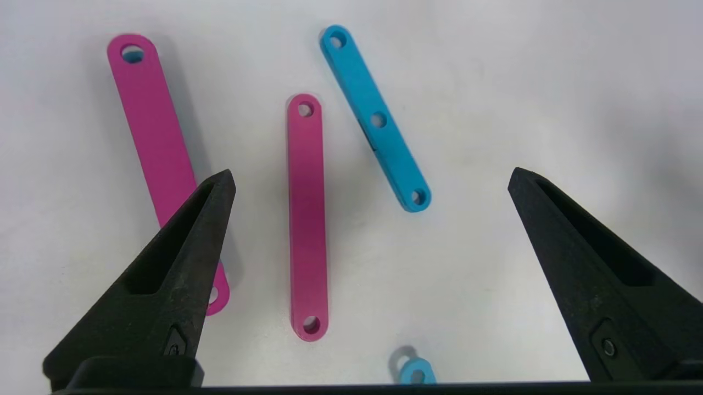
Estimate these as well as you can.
The maximum extent of the blue strip seen at 342,55 is roughly 0.115 m.
Ranking the pink strip seen at 143,88 and the blue strip seen at 342,55 by depth, the farther comes out as the blue strip.
